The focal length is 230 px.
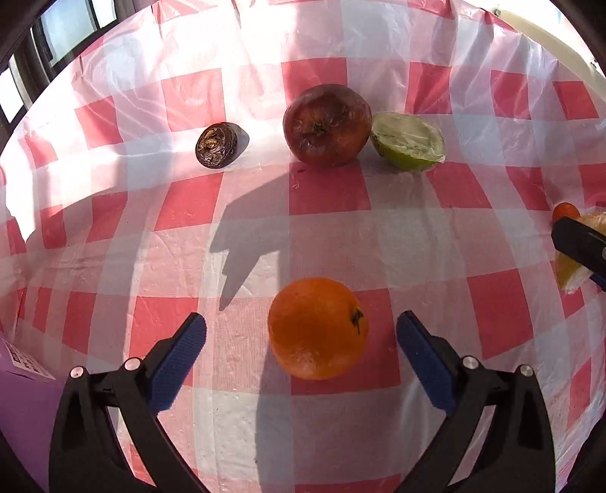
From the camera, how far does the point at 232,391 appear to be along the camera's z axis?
0.346 ft

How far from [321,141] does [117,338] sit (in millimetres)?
200

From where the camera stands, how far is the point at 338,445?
0.09 meters

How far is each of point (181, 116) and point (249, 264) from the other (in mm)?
151

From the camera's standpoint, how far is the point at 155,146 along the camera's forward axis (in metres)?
0.18

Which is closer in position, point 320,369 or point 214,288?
point 320,369

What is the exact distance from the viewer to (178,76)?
0.14 m

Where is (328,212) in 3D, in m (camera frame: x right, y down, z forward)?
(0.018, -0.025, 0.156)

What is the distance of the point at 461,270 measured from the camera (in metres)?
0.13

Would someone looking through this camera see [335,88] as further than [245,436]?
Yes

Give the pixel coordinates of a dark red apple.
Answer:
(327, 125)

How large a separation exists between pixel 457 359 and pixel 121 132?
0.965 ft

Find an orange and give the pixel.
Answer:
(317,328)

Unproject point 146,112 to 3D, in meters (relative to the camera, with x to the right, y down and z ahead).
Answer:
(-0.143, -0.125, 0.151)

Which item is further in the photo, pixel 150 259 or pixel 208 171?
pixel 208 171

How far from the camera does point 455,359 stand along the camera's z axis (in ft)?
0.21

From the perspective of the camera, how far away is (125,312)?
13.2 cm

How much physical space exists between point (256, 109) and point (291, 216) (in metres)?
0.11

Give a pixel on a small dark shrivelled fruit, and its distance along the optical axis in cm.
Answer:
[217, 145], 17.1 cm

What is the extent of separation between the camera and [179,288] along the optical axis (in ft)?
0.45

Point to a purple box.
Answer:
(23, 398)
